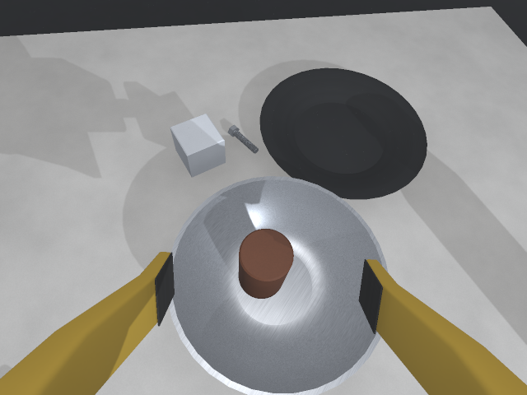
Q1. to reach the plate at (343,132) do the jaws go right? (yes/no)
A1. yes

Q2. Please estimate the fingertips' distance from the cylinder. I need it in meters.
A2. approx. 0.027 meters

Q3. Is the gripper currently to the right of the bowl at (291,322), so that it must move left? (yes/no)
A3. no

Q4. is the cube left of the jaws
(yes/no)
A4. yes

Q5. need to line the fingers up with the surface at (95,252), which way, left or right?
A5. left

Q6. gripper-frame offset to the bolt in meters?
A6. left 0.022 meters / up 0.050 meters / forward 0.151 meters

